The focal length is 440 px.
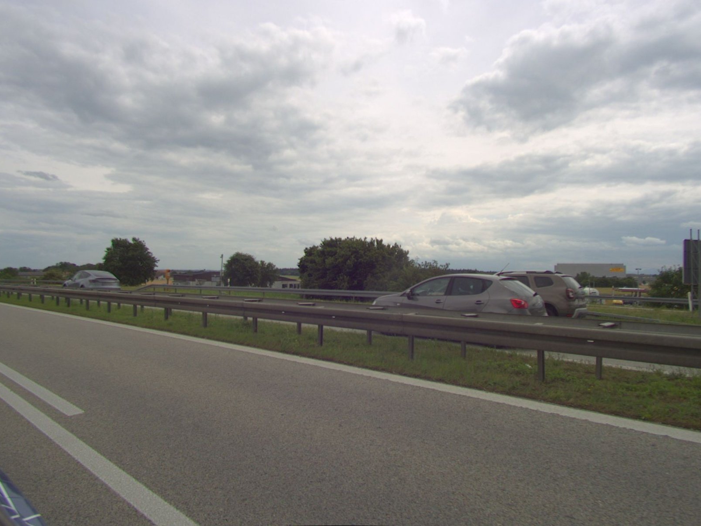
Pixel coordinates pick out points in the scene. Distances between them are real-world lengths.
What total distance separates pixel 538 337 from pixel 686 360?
142cm

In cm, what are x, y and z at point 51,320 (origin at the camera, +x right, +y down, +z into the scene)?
(-891, 166, 1287)

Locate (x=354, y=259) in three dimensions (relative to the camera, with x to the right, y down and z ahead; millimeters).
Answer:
(291, -306, 36839)

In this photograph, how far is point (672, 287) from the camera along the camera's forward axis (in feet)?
135

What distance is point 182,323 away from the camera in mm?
11380

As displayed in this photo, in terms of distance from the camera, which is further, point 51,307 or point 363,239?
point 363,239

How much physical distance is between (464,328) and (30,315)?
14980 mm

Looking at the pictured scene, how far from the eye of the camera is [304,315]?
8028 millimetres

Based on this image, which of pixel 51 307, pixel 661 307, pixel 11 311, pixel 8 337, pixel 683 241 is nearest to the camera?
pixel 661 307

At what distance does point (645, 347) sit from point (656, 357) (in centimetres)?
14

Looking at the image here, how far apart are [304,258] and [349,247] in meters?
5.99

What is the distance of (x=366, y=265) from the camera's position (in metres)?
36.4

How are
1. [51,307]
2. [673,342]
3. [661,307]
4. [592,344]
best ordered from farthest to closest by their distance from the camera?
[51,307], [661,307], [592,344], [673,342]

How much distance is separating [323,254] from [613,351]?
118 ft

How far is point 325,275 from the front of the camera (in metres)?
39.2

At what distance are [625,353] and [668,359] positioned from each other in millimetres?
367

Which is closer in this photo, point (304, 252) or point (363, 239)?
point (363, 239)

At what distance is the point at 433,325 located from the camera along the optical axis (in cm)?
629

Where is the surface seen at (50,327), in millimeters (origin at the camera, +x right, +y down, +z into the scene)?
(-7879, 1635, 11313)

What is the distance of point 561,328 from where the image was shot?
240 inches

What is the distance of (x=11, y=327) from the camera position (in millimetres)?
11337

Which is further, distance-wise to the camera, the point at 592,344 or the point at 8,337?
the point at 8,337

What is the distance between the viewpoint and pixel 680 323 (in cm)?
571
